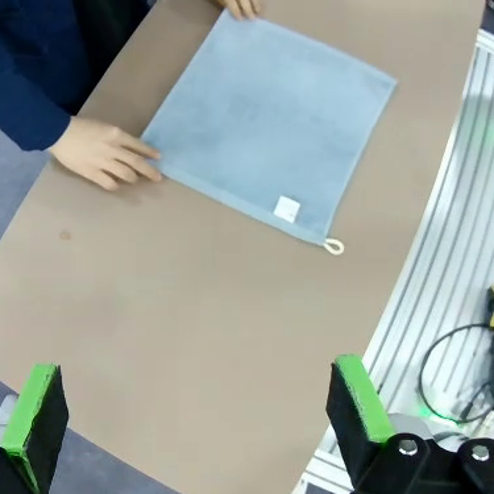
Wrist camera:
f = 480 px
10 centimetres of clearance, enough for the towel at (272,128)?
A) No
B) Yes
A)

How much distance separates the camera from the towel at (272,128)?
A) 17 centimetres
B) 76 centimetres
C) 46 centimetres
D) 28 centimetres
B)

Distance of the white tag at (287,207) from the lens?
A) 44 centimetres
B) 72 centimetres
B)

